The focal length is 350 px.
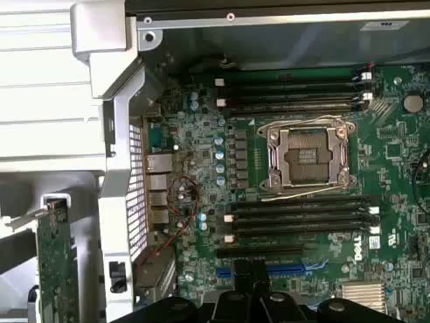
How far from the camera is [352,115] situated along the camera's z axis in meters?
0.35

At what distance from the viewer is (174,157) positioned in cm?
35.9

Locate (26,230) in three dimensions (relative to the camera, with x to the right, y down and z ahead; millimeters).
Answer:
(-200, 73, 363)

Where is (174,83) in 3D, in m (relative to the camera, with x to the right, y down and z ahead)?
(-0.042, -0.081, 0.360)

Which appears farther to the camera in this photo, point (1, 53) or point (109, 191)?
point (1, 53)

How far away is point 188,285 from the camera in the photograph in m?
0.36

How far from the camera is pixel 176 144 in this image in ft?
1.18

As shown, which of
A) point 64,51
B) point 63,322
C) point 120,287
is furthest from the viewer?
point 64,51

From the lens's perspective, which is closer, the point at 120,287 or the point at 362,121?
the point at 120,287

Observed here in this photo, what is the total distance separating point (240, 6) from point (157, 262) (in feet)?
0.72

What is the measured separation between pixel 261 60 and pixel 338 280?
0.785 feet

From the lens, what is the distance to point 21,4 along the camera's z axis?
1.250 ft

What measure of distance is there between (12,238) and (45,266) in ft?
0.19

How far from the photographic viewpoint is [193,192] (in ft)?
1.17

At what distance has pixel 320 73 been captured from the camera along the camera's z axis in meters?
0.35

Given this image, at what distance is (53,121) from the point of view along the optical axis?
1.252 feet

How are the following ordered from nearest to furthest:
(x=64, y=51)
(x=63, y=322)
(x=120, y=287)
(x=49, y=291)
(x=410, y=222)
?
(x=120, y=287)
(x=49, y=291)
(x=63, y=322)
(x=410, y=222)
(x=64, y=51)

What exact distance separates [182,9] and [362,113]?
0.23 m

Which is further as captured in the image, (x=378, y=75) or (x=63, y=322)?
(x=378, y=75)

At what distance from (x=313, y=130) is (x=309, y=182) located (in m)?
0.05

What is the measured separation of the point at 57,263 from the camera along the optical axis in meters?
0.32

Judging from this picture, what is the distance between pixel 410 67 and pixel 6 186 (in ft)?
1.42

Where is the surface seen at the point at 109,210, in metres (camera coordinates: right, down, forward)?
(-0.064, 0.030, 0.209)
